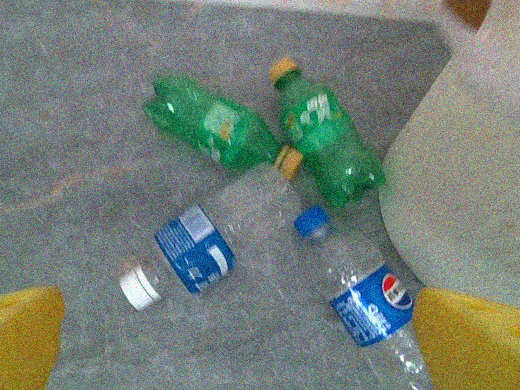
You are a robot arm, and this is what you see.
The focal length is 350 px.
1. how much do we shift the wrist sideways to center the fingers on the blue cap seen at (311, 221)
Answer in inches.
2.5 in to the right
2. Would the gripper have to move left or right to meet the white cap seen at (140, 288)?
left
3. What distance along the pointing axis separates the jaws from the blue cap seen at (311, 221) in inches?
7.3 in
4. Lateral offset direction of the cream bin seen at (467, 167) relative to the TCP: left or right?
right
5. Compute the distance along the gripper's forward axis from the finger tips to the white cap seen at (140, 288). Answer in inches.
5.5 in
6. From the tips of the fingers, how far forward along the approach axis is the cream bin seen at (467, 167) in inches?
4.4 in
